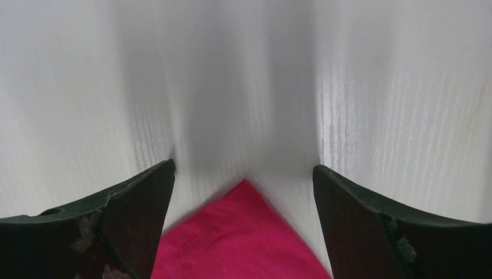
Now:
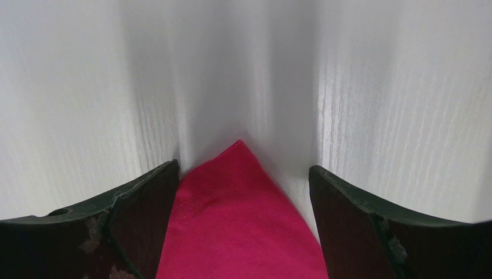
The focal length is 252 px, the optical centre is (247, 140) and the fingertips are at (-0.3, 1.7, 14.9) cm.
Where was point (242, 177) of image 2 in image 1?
[249, 214]
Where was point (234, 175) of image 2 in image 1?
[241, 212]
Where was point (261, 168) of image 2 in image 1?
[267, 206]
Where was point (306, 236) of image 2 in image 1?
[314, 265]
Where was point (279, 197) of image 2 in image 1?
[287, 230]
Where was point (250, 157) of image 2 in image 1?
[256, 196]
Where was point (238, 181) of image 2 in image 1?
[246, 218]
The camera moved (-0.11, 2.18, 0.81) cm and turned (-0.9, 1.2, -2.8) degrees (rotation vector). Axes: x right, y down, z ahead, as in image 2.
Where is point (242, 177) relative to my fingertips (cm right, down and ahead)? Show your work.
Match in image 1: (249, 214)
Lens distortion: small
With the camera's turn undone = (249, 214) rotated by (0.9, -1.2, 2.8) degrees = (240, 210)
Parallax in y = 210 - 177 = 33 px
Pixels from centre = 210 - 140 = 70 px
Depth = (focal length × move down - pixels from centre × move ahead) / parallax = (252 × 2.18 - 70 × 0.81) / 33 = (549.36 - 56.7) / 33 = 492.66 / 33 = 14.9 cm
Right of the camera = (x - centre x) × depth / focal length = (242 - 247) × 14.9 / 252 = -0.3 cm
Down from the camera = (y - centre y) × depth / focal length = (177 - 140) × 14.9 / 252 = 2.2 cm
Offset = (right, down, depth) - fingertips = (-0.3, 2.2, 14.9) - (-0.3, 1.7, 14.9) = (0.0, 0.5, 0.0) cm
Is that point where the fingertips would close? yes
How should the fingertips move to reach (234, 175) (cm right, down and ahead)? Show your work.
Match in image 1: (241, 212)
Lens distortion: small
With the camera's turn undone = (241, 212) rotated by (0.9, -1.2, 2.8) degrees = (232, 207)
Parallax in y = 207 - 175 = 32 px
Pixels from centre = 207 - 140 = 67 px
Depth = (focal length × move down - pixels from centre × move ahead) / parallax = (252 × 2.18 - 67 × 0.81) / 32 = (549.36 - 54.27) / 32 = 495.09 / 32 = 15.5 cm
Right of the camera = (x - centre x) × depth / focal length = (234 - 247) × 15.5 / 252 = -0.8 cm
Down from the camera = (y - centre y) × depth / focal length = (175 - 140) × 15.5 / 252 = 2.2 cm
Offset = (right, down, depth) - fingertips = (-0.8, 2.2, 15.5) - (-0.3, 1.7, 14.9) = (-0.5, 0.5, 0.6) cm
Is that point where the fingertips would close? yes
